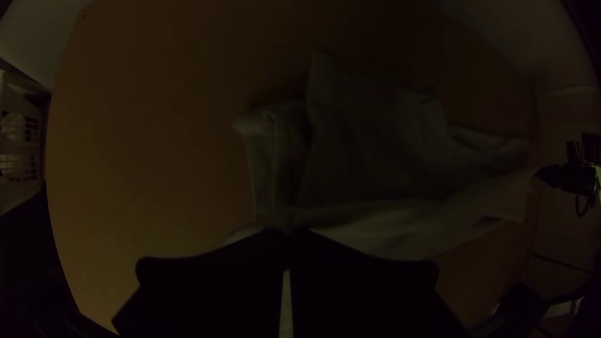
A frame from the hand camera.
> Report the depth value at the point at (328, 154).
16.5 cm
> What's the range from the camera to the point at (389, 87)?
17.9 cm
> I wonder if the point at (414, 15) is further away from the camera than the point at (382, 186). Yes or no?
Yes
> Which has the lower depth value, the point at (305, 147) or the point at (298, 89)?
The point at (305, 147)
